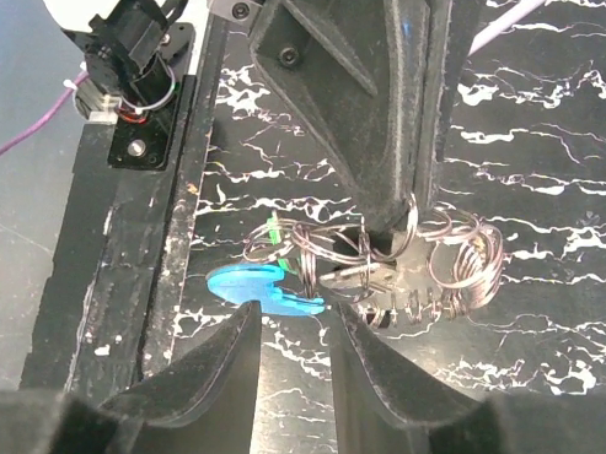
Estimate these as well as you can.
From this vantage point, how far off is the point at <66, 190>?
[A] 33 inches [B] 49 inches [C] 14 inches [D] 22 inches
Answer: [D] 22 inches
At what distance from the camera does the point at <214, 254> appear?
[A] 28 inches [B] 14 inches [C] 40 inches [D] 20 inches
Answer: [D] 20 inches
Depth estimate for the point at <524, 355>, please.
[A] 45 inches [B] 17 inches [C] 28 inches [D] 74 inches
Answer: [B] 17 inches
